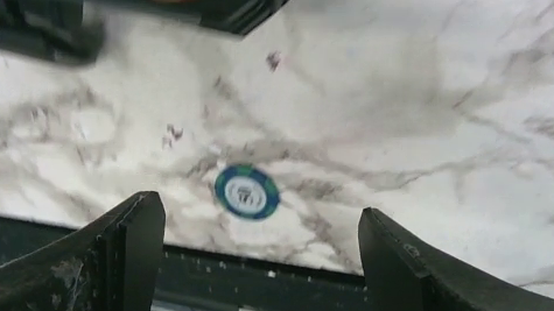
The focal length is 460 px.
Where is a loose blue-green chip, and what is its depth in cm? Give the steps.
Position in the image: (246, 191)
Edges: (218, 173), (275, 211)
Size in the image = √((275 − 218)² + (211 − 173)²) = 69 px
Actual size ≈ 4.1 cm
Depth = focal length × actual size ÷ size in the image = 460 × 4.1 ÷ 69 = 27.3 cm
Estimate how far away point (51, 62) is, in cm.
24.3
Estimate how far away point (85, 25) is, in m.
0.24
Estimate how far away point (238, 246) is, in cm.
30.8
